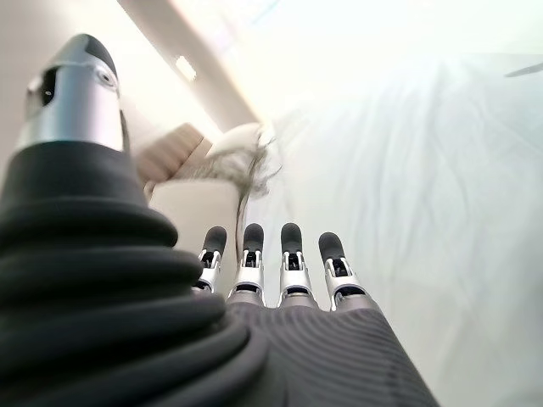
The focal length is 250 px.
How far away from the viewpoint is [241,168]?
3.266ft

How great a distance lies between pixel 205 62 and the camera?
7.143 ft

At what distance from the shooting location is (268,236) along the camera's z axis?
2.056 feet

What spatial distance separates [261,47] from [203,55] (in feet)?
1.698

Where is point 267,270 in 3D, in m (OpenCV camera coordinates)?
(0.042, 0.140, 0.548)

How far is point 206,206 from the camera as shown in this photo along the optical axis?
79.5 centimetres

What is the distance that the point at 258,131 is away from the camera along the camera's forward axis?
1396 millimetres

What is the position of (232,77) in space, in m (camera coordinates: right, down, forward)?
(-0.146, -1.157, 2.255)

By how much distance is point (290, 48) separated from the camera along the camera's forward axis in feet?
7.382

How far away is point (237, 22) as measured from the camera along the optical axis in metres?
2.117

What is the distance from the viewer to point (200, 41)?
212.3cm

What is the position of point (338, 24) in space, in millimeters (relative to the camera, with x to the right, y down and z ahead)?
(792, -1598, 2191)

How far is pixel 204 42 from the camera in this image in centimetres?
213.0

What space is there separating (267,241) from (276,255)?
0.060 metres
